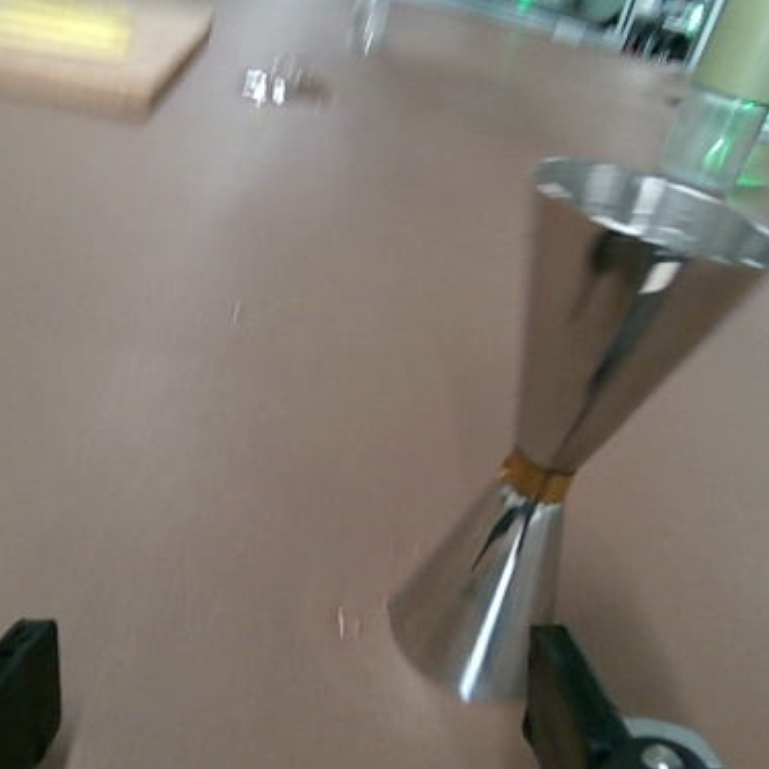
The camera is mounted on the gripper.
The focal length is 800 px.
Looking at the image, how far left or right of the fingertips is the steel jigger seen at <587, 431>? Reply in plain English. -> It comes to 2.2 inches to the right.
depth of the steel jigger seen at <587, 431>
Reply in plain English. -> That's 5.9 inches.
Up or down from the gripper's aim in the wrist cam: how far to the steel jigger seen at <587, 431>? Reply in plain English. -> Estimate: 1.8 inches up.
